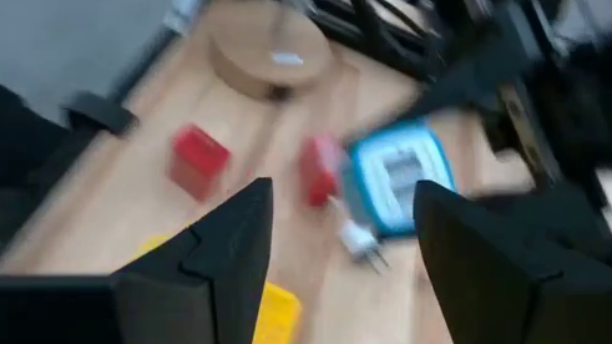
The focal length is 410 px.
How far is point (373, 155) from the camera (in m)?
0.144
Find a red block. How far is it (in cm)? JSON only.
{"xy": [200, 155], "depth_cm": 32.8}
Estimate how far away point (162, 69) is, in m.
0.438
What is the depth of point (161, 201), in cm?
35.1
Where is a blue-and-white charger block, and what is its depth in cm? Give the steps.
Position in the image: (396, 157)
Edge pixels: (347, 202), (447, 162)
Apparent size = √((447 − 347)² + (202 − 162)²) = 108 px
Physical size ≈ 3.9 cm
Distance = focal length × physical size / apparent size = 410 × 3.9 / 108 = 14.8 cm
